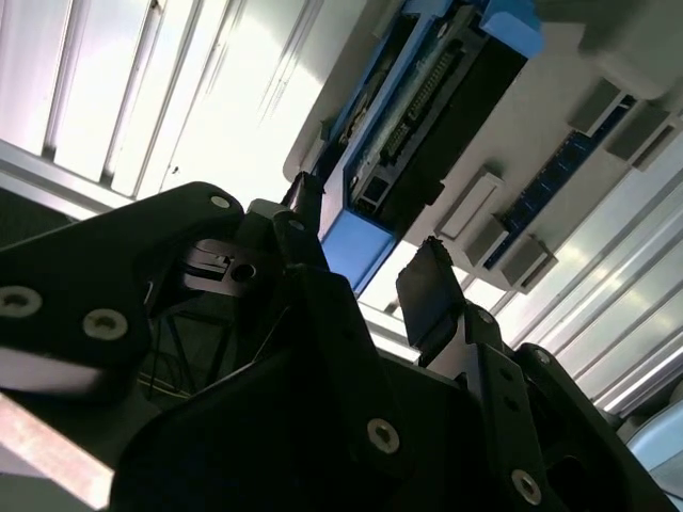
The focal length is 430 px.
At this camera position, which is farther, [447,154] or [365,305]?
[365,305]

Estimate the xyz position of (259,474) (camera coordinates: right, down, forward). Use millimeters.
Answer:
(-11, 31, 60)

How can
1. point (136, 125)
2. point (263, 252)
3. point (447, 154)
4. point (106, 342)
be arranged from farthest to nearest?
point (136, 125), point (447, 154), point (263, 252), point (106, 342)

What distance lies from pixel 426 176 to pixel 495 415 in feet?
0.26

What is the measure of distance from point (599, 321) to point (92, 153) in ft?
1.40

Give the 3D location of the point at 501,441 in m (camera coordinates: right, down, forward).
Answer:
(0.028, 0.033, 0.074)

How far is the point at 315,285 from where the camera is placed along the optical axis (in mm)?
89

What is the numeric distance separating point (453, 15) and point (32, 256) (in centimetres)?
12.9

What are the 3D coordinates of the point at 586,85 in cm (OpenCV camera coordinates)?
(15.6, -10.6, 26.4)

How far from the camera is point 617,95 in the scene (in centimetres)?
24.5

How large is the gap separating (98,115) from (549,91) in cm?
29.3

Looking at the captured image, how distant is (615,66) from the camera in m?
0.13

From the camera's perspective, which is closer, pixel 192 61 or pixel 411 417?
pixel 411 417

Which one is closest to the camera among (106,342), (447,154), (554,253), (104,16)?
(106,342)

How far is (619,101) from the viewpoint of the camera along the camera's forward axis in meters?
0.25

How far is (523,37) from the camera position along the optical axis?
10.8cm

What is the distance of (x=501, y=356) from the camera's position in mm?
99

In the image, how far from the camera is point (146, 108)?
0.28 metres

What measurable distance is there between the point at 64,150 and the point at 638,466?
13.55 inches

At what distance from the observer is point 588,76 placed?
0.856ft

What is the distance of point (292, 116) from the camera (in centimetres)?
28.0

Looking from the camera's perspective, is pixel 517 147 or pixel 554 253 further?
pixel 554 253

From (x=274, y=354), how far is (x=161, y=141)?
25.3cm
